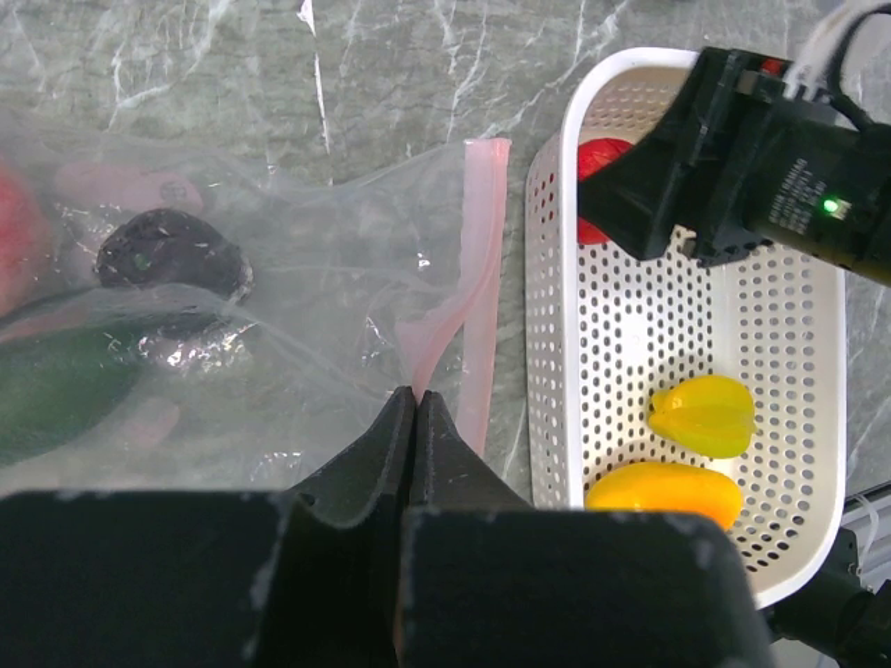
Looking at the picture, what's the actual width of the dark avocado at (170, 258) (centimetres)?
The true width of the dark avocado at (170, 258) is 4.0 centimetres.

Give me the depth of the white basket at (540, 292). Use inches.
From the lens, the white basket at (540, 292) is about 13.5 inches away.

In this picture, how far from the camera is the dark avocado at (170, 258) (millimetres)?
In camera coordinates, the dark avocado at (170, 258) has a depth of 300 millimetres.

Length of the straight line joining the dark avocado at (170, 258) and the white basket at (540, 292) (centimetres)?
A straight line from the dark avocado at (170, 258) to the white basket at (540, 292) would be 21.7 centimetres long.

